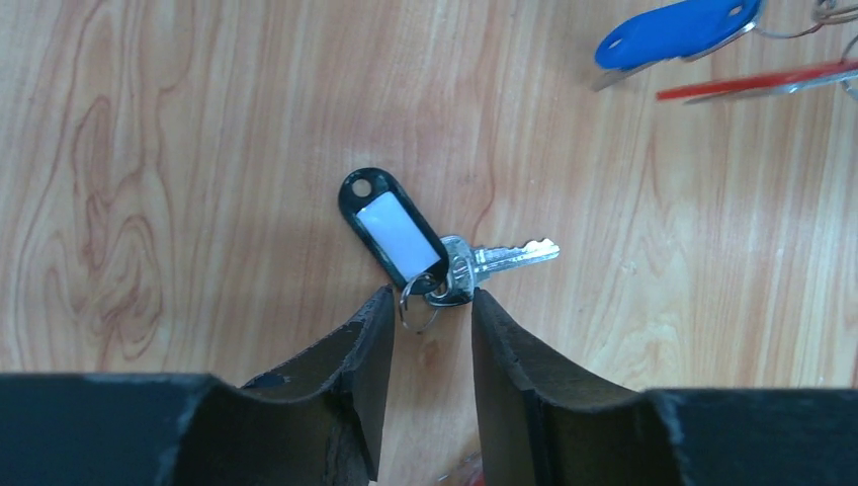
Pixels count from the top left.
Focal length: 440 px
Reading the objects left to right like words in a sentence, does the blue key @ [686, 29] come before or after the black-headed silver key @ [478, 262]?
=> after
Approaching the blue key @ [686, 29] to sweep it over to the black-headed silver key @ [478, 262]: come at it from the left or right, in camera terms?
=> right
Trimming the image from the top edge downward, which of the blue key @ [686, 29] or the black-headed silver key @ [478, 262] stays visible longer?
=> the black-headed silver key
